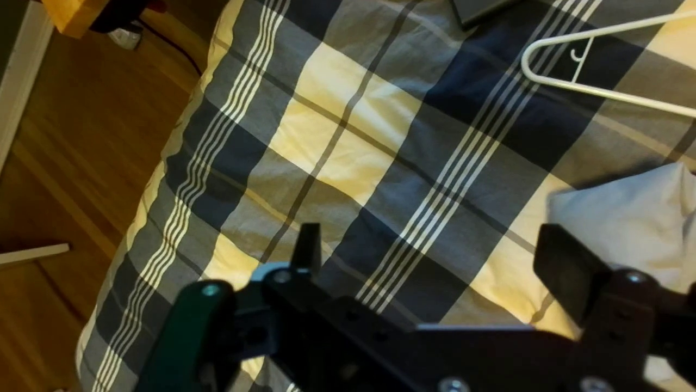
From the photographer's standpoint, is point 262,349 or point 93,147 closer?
point 262,349

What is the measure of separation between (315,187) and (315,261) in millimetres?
393

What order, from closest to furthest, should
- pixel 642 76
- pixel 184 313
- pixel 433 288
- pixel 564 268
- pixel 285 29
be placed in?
pixel 184 313, pixel 564 268, pixel 642 76, pixel 433 288, pixel 285 29

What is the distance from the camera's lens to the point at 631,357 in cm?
7.7

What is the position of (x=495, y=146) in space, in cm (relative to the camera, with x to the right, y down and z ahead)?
(16.1, -5.8, 44.6)

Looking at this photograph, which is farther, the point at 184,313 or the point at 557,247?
the point at 557,247

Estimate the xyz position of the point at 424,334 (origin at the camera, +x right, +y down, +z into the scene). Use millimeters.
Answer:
(17, 32, 94)

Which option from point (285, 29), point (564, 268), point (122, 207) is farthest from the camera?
point (122, 207)

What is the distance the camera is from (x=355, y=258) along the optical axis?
507mm

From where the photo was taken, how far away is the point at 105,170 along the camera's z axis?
5.219ft

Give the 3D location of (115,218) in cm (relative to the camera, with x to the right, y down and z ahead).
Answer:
(-94.2, 8.2, 159.4)

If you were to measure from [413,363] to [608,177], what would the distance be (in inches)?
16.48

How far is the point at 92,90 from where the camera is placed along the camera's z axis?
158.1 centimetres

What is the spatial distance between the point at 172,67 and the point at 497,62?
131.2cm

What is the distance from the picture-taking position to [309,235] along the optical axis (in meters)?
0.144

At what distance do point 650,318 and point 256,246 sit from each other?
1.682ft

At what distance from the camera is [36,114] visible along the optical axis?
171.7 cm

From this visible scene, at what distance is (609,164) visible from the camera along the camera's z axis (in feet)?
1.328

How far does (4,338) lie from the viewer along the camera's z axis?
193.7cm

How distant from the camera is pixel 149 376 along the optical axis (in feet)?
0.262

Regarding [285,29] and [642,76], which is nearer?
[642,76]

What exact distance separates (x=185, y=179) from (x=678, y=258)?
59.3cm

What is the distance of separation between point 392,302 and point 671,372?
0.919ft
